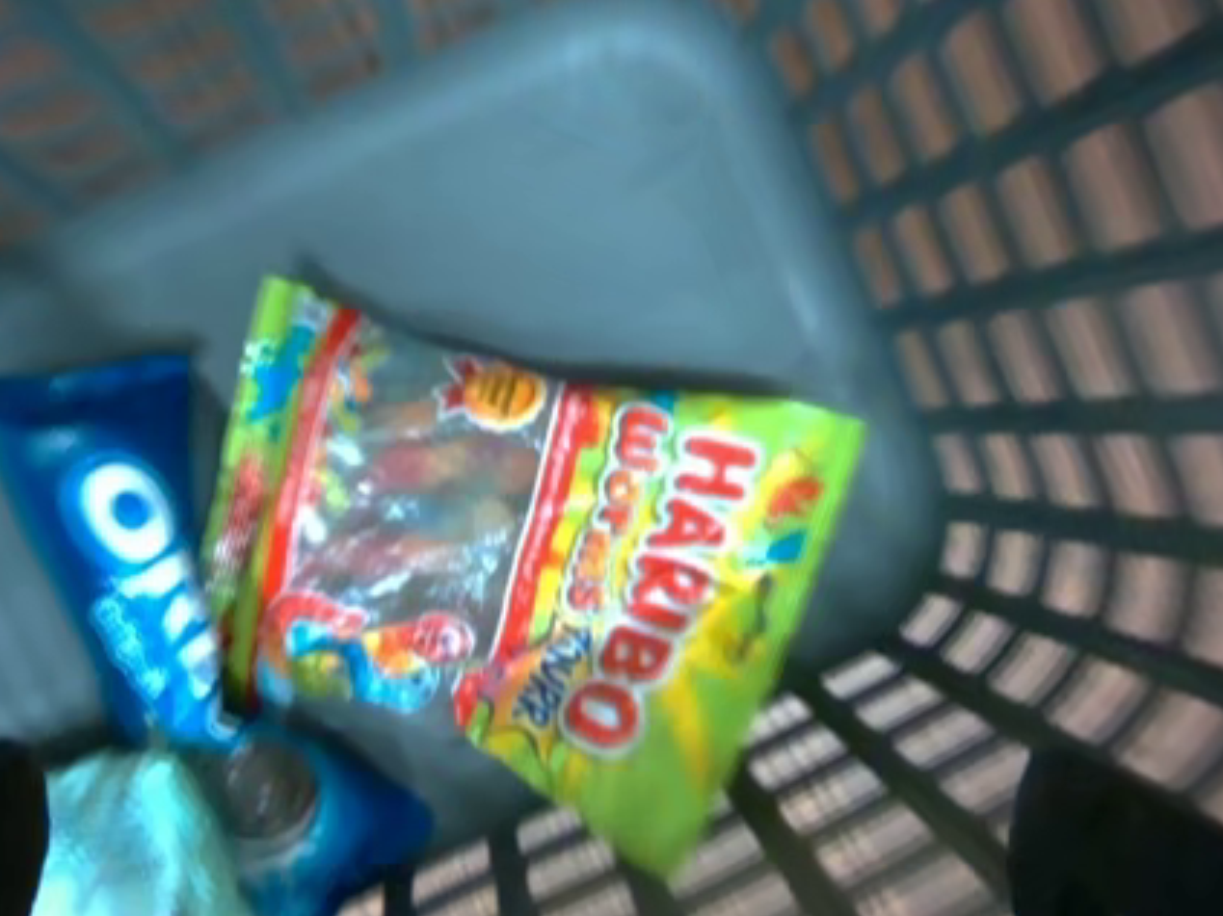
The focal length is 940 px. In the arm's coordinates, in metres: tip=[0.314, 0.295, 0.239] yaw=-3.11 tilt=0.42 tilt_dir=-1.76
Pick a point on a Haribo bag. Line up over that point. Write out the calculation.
Haribo bag: pixel (516, 547)
Where the gripper would land: (450, 546)
Error right in the image ~ 0.020 m
Error up in the image ~ 0.000 m
Image right, in the arm's axes = (cos(yaw), sin(yaw)) = (cos(-3.11), sin(-3.11)) = (-1.000, -0.032)
Image up, in the arm's axes = (-sin(yaw), cos(yaw)) = (0.032, -1.000)
Move = error right * image right + error up * image up = 0.020 * (-1.000, -0.032) + 0.000 * (0.032, -1.000) = (-0.020, -0.001) m
New position = tip + move = (0.314, 0.295) + (-0.020, -0.001) = (0.294, 0.294) m
Length of the move = sqrt((-0.020)**2 + (-0.001)**2) = 0.02002 m
Lined up already (within 0.02 m)? 0.02002 >= 0.02, so no
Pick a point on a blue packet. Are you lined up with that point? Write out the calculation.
Blue packet: pixel (85, 429)
Where the gripper would land: (450, 546)
Error right in the image ~ -0.104 m
Error up in the image ~ 0.034 m
Image right, in the arm's axes = (cos(yaw), sin(yaw)) = (cos(-3.11), sin(-3.11)) = (-1.000, -0.032)
Image up, in the arm's axes = (-sin(yaw), cos(yaw)) = (0.032, -1.000)
Move = error right * image right + error up * image up = -0.104 * (-1.000, -0.032) + 0.034 * (0.032, -1.000) = (0.105, -0.031) m
New position = tip + move = (0.314, 0.295) + (0.105, -0.031) = (0.419, 0.264) m
Length of the move = sqrt(0.105**2 + (-0.031)**2) = 0.109 m
Lined up (within 0.02 m)? 0.109 >= 0.02, so no
